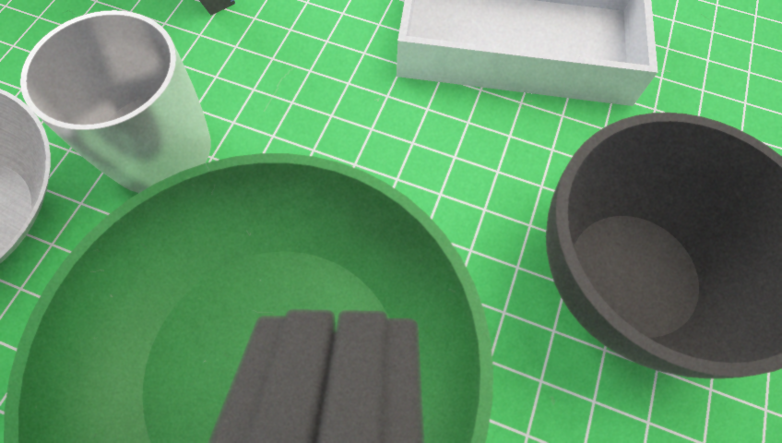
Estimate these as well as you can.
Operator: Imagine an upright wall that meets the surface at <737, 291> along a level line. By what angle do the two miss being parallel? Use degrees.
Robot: 31
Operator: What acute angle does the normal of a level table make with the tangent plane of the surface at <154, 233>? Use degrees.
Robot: 33
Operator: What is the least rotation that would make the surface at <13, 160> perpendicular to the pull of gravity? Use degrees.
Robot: 48
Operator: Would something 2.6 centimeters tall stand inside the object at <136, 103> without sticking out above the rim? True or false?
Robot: True
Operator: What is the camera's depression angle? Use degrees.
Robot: 66
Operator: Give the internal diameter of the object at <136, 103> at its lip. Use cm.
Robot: 4.8
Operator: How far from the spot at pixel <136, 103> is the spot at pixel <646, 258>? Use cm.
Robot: 22.5
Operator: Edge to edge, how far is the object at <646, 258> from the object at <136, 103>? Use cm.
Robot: 13.6
